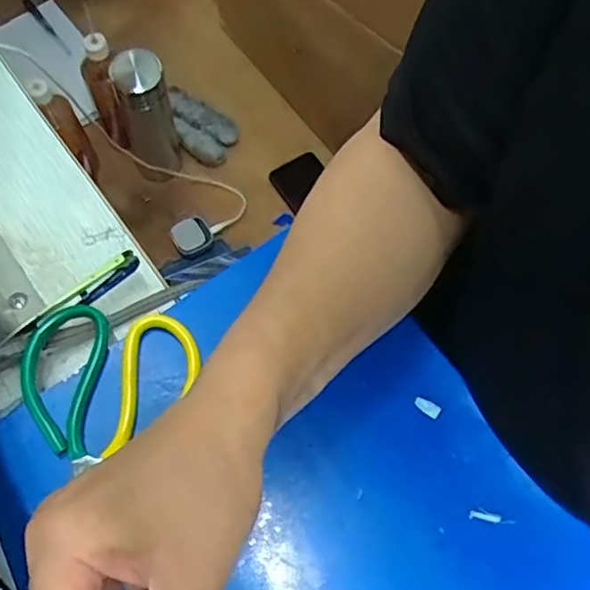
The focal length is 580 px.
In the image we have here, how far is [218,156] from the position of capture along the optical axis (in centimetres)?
96.6

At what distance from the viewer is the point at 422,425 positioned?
403 millimetres

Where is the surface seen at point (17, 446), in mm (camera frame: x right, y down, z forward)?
(-180, 99, 360)

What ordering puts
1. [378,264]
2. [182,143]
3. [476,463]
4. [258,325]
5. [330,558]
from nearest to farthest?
1. [258,325]
2. [378,264]
3. [330,558]
4. [476,463]
5. [182,143]

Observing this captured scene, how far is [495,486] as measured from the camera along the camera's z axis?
0.396 m

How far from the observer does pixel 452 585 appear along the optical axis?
37.4 cm

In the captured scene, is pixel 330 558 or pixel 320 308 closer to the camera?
pixel 320 308

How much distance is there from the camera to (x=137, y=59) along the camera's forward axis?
764mm

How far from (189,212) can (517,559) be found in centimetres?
74.0

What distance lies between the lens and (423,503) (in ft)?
1.267

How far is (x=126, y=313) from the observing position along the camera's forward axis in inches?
16.96

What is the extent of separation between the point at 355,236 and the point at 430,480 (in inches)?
7.44

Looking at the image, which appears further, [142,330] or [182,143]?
[182,143]

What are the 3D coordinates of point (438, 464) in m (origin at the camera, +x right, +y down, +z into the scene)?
(0.098, 0.117, 0.397)

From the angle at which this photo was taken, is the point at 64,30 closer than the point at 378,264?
No

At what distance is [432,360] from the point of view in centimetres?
41.3

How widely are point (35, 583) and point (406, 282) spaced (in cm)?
23.2

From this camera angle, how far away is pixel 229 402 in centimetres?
22.8

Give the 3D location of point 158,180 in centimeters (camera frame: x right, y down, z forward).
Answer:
(-24.1, -19.6, 103.9)

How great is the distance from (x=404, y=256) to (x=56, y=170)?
0.306 metres

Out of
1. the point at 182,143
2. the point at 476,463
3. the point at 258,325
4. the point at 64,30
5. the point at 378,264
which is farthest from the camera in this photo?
the point at 64,30

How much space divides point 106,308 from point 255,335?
8.12 inches

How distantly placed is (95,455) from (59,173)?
239 millimetres
